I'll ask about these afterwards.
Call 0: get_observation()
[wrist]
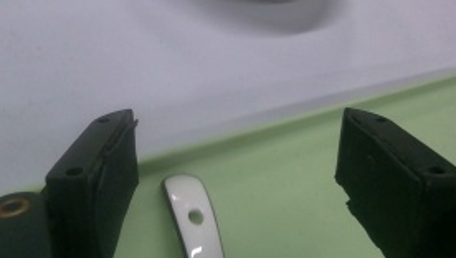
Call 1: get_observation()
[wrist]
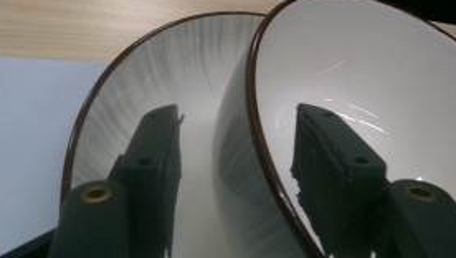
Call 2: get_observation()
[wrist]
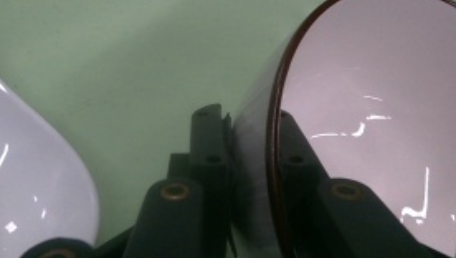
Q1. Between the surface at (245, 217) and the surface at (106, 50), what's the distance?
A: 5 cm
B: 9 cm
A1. B

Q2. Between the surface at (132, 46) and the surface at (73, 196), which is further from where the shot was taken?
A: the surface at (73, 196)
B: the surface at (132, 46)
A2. B

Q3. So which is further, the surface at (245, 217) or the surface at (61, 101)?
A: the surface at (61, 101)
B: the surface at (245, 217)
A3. A

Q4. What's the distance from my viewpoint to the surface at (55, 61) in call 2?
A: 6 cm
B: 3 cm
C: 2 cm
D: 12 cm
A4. D

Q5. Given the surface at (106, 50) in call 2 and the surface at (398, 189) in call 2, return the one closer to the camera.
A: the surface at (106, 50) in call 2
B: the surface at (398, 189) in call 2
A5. A

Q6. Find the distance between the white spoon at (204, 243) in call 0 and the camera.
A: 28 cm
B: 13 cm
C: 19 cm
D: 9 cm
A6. B

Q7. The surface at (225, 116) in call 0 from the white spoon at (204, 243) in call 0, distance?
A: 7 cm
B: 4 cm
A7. A

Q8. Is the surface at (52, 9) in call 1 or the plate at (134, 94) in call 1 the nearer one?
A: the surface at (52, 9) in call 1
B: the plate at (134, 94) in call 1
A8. B

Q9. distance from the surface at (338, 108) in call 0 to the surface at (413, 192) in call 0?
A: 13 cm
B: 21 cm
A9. A

